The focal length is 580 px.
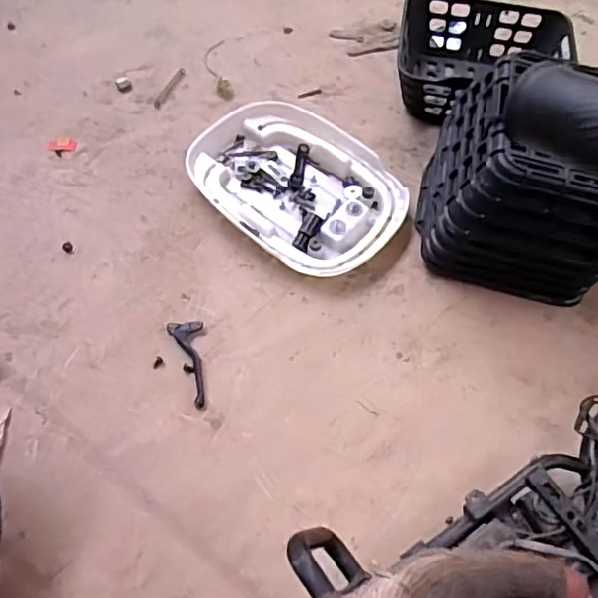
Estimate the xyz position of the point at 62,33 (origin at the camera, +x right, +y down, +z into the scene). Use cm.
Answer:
(-51.8, -58.3, 127.6)

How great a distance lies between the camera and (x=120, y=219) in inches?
39.17

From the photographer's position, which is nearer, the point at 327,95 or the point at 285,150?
the point at 285,150

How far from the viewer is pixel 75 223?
0.99 m

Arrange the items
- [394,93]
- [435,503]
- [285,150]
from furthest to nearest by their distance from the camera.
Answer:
1. [394,93]
2. [285,150]
3. [435,503]

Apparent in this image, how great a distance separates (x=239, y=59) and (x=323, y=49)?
0.630 feet

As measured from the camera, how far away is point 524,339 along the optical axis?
0.90 meters

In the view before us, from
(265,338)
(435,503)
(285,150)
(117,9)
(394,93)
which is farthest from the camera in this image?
(117,9)

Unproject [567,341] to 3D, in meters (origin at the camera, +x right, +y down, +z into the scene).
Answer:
(0.417, 0.067, 0.904)

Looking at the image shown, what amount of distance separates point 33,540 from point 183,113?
0.78m

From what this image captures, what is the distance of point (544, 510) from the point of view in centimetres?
70.2

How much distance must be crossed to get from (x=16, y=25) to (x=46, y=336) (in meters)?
0.81

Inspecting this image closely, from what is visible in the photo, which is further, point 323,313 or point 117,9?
point 117,9

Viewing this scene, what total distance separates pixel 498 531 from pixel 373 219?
535 millimetres

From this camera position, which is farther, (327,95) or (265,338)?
(327,95)

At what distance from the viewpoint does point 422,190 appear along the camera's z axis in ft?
3.43

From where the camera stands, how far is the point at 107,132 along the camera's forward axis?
1111 millimetres

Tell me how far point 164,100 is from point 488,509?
0.93 metres

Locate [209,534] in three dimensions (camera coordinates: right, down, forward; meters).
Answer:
(-0.112, 0.295, 0.729)

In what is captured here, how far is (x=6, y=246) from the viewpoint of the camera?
95.8 centimetres

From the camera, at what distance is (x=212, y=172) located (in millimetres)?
1012

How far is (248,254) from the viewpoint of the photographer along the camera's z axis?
955 millimetres

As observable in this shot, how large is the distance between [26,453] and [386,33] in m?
1.10
